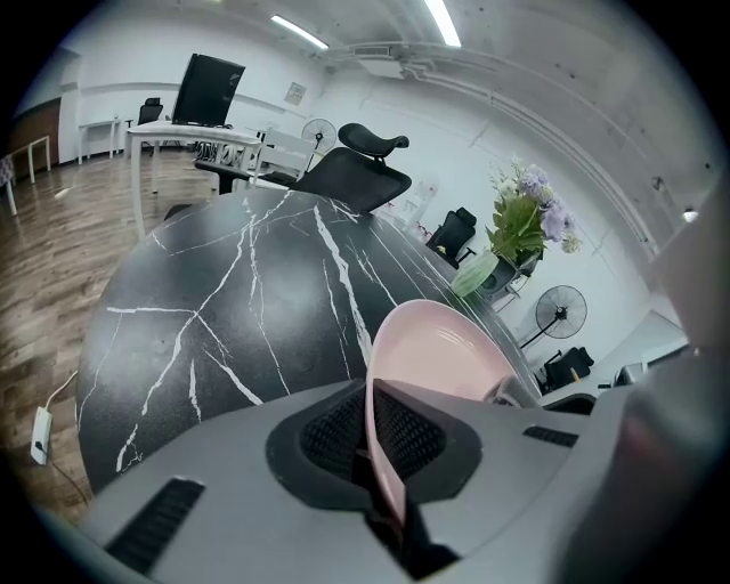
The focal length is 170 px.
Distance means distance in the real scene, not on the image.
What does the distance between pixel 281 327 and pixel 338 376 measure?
2.20 inches

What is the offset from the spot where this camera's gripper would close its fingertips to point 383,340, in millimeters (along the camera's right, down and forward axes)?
(8, -15, 33)

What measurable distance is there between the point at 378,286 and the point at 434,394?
0.537 feet

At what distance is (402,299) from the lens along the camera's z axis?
23.9cm

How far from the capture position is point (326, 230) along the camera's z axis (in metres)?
0.278

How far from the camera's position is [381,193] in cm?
60.9

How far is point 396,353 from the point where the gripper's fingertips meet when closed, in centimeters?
4.7

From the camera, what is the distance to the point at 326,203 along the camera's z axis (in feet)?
1.297

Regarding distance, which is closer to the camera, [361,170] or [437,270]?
[437,270]

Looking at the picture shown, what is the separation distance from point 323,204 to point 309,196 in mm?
43

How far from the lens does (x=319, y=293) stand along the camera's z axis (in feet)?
0.547

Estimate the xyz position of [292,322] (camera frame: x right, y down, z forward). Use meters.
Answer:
(-0.057, 0.022, 0.129)

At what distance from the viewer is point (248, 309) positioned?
11.6cm

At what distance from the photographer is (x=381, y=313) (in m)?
0.194

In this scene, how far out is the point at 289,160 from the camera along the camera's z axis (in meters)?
1.011

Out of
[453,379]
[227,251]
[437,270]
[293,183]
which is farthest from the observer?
[293,183]

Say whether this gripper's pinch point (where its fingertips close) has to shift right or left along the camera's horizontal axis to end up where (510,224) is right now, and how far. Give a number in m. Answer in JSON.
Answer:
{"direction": "right", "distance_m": 0.280}

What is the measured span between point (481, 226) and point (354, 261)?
2.824 meters

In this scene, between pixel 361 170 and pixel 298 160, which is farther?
pixel 298 160

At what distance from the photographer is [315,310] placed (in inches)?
5.86

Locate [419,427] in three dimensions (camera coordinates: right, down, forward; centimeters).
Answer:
(2.4, 5.9, 6.3)

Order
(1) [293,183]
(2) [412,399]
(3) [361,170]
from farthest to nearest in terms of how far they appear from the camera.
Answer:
(1) [293,183], (3) [361,170], (2) [412,399]

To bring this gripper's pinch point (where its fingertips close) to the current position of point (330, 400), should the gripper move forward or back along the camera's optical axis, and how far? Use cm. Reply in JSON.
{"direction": "back", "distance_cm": 3.1}

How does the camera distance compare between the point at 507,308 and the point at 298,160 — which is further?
the point at 507,308

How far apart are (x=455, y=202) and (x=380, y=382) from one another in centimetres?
302.9

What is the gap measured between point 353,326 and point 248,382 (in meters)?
0.097

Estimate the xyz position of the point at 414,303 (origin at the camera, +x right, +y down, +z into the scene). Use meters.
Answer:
(0.052, 0.009, 0.173)
